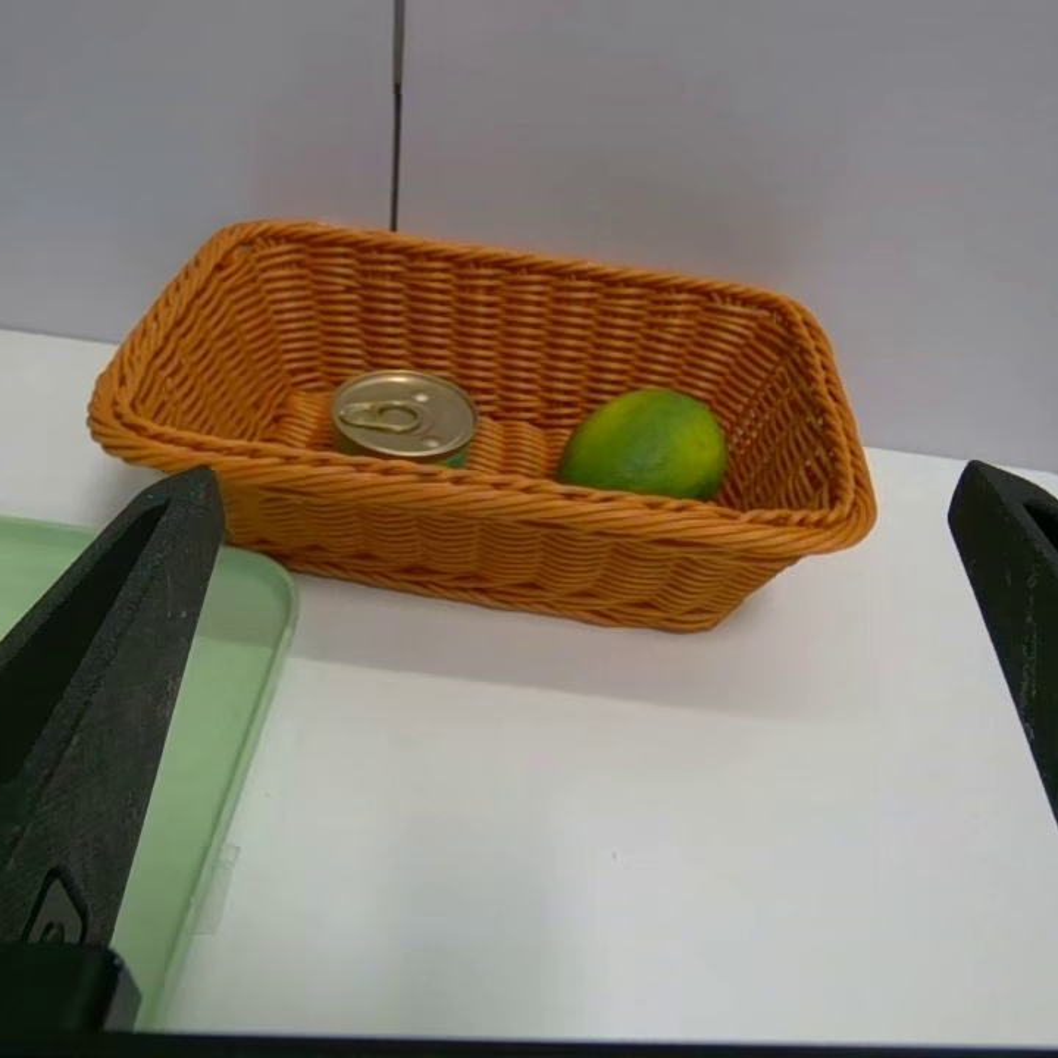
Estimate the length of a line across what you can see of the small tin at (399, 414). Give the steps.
True span ~ 6.5 cm
Endpoints: (333, 406), (476, 424)
Span in pixels = sqrt((476 - 333)**2 + (424 - 406)**2) = 144 px
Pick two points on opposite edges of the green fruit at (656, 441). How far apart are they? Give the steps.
True span ~ 6.7 cm
Endpoints: (573, 432), (726, 449)
Span in pixels = sqrt((726 - 573)**2 + (449 - 432)**2) = 154 px
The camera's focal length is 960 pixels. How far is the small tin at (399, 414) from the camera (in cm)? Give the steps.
Distance from the camera = focal length * true span / span in pixels = 960 * 6.5 / 144 = 43.3 cm
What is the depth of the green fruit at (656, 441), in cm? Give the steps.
Distance from the camera = focal length * true span / span in pixels = 960 * 6.7 / 154 = 41.8 cm
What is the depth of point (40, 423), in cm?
49.1
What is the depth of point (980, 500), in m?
0.118
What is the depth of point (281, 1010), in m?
0.285
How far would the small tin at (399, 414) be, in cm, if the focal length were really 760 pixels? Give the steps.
Distance from the camera = focal length * true span / span in pixels = 760 * 6.5 / 144 = 34.3 cm
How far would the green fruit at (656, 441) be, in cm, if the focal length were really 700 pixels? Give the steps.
Distance from the camera = focal length * true span / span in pixels = 700 * 6.7 / 154 = 30.5 cm
